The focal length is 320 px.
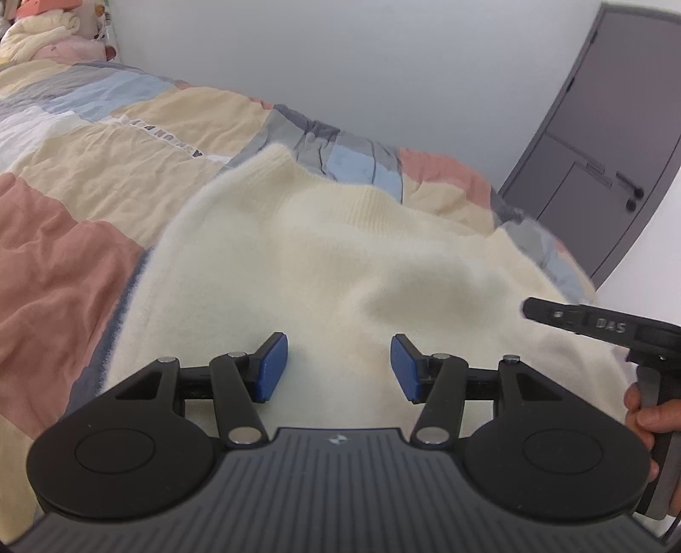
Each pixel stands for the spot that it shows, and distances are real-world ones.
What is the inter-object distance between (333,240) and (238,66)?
166.2cm

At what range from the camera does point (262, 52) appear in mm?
1348

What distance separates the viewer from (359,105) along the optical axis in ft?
5.138

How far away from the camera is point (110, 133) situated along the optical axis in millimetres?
326

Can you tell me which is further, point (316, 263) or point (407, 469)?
point (316, 263)

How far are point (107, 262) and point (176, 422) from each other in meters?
0.202

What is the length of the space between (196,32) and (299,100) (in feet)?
2.380

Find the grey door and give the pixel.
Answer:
(604,141)

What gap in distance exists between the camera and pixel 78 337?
6.11 inches

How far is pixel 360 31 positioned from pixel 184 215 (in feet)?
5.378

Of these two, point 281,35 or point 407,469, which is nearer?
point 407,469

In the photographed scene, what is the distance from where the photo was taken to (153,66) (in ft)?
4.260

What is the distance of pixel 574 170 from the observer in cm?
128.9

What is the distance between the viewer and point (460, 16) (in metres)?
1.215

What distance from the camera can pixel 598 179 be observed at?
1.107m

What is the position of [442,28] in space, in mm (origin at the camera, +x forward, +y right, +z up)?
(1273, 534, 1288)

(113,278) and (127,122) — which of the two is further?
(127,122)

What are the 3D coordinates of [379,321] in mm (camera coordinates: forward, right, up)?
(191, 23, -30)
